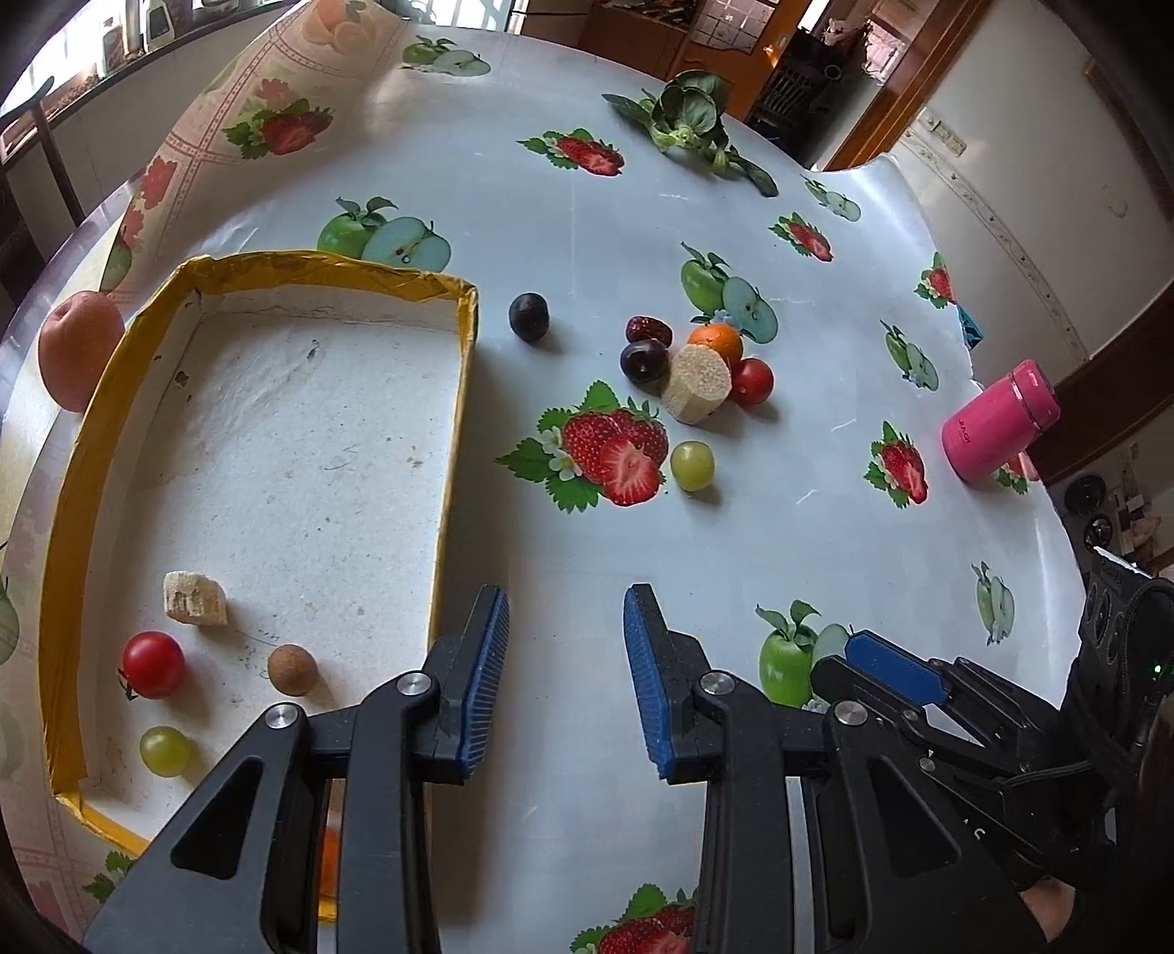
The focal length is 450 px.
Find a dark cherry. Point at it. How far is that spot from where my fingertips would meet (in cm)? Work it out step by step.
Where the fingertips would meet: pixel (564, 599), depth ~ 13.1 cm
Dark cherry: pixel (644, 362), depth ~ 24.5 cm
Ahead = object depth - fingertip depth = 24.5 - 13.1 = 11.4 cm
Right of the fingertips ~ 4.5 cm
Down from the fingertips ~ -10.1 cm
Total distance = sqrt(ahead**2 + right**2 + down**2) = sqrt(11.4**2 + 4.5**2 + (-10.1)**2) = 15.9 cm
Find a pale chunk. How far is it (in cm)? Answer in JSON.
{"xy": [193, 600], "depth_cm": 13.1}
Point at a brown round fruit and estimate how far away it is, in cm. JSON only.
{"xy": [292, 668], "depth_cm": 13.9}
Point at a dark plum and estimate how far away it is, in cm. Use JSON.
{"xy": [529, 316], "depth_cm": 23.9}
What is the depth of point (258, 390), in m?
0.197
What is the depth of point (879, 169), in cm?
39.8
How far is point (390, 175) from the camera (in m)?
0.253
